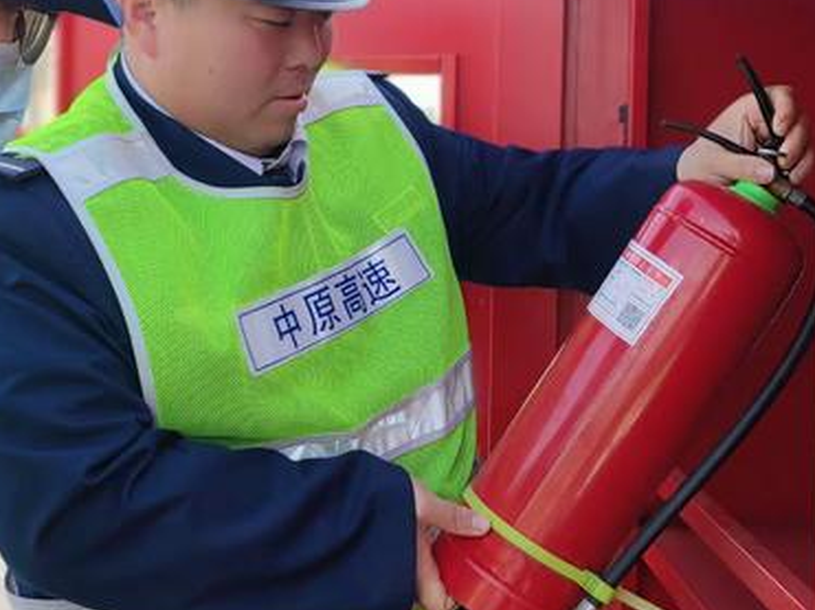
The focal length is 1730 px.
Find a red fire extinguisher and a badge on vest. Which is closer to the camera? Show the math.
Red fire extinguisher: at (629, 411), depth ≈ 138.9 cm
Badge on vest: at (330, 301), depth ≈ 155.5 cm
Depths: 138.9 < 155.5
Answer: red fire extinguisher
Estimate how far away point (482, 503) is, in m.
1.438
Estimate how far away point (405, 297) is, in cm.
159.7
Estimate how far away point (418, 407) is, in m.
1.571
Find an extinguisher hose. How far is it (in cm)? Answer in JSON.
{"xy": [704, 470], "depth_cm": 143.5}
